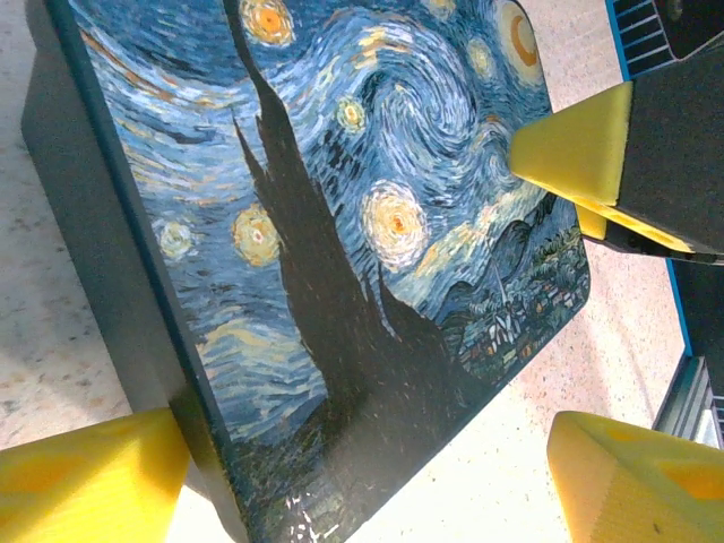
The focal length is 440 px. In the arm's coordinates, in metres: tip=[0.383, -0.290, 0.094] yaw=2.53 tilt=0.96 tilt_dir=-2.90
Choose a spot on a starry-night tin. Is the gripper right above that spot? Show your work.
Starry-night tin: pixel (320, 266)
Spot straight below the gripper: (353, 429)
Error right in the image ≈ -0.010 m
Error up in the image ≈ 0.035 m
Image right, in the arm's axes = (cos(yaw), sin(yaw)) = (cos(2.53), sin(2.53)) = (-0.819, 0.574)
Image up, in the arm's axes = (-sin(yaw), cos(yaw)) = (-0.574, -0.819)
Move = error right * image right + error up * image up = -0.010 * (-0.819, 0.574) + 0.035 * (-0.574, -0.819) = (-0.012, -0.034) m
Target = tip + move = (0.383, -0.290) + (-0.012, -0.034) = (0.371, -0.324) m
Distance to move = sqrt((-0.012)^2 + (-0.034)^2) = 0.036 m
Lined up (within 0.02 m)? 0.036 >= 0.02, so no
